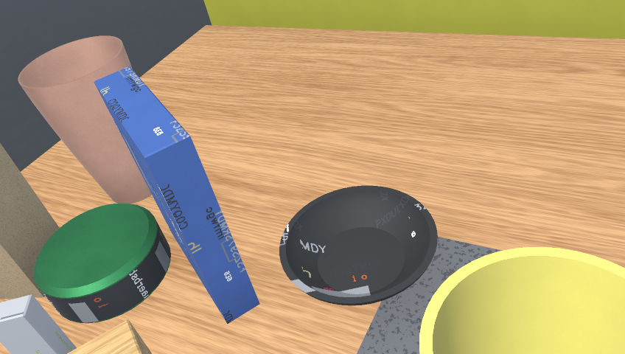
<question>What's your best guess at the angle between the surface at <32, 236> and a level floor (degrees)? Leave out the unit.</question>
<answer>90</answer>
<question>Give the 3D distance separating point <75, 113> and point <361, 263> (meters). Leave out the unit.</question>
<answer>0.22</answer>
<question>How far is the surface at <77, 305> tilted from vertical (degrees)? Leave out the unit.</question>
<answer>0</answer>
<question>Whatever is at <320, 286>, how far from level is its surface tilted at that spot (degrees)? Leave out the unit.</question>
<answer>43</answer>
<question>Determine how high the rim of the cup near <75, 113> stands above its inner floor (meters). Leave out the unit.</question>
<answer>0.12</answer>
